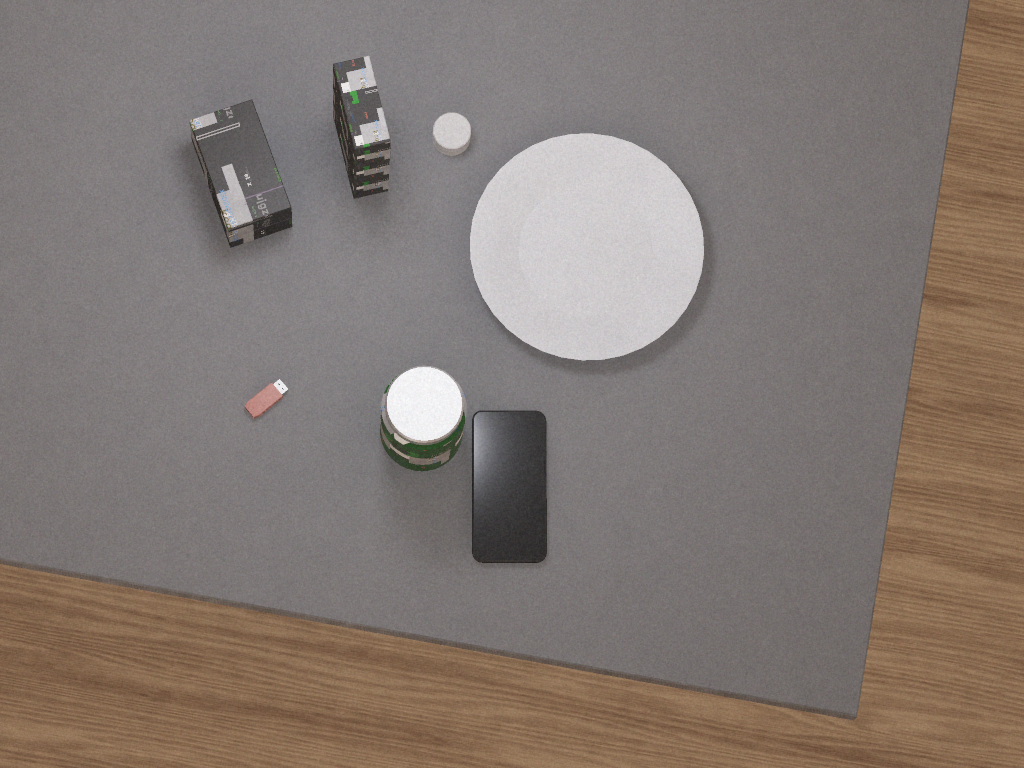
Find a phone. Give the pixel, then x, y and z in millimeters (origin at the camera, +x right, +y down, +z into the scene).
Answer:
(509, 486), at (-3, 106, 3877)

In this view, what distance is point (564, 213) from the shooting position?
3.95m

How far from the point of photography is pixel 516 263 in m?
3.93

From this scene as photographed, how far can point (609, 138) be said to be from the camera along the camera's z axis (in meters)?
3.95

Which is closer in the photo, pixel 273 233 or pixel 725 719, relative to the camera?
pixel 273 233

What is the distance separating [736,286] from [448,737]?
81.4cm

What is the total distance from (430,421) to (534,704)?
0.82 metres

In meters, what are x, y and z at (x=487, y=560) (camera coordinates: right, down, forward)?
(-0.025, 0.181, 3.859)

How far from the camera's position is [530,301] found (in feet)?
12.87

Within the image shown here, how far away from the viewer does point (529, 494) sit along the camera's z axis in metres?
3.88

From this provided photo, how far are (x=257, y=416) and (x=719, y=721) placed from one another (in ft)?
2.90

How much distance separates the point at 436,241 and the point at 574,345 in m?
0.18

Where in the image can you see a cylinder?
(451, 134)

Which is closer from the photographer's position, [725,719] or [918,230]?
[918,230]

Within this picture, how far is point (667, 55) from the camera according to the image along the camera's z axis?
4.00 m

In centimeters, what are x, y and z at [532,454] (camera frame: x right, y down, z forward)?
(2.1, 7.3, 388.6)

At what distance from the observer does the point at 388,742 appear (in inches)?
176.32

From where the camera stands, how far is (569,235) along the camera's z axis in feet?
12.94
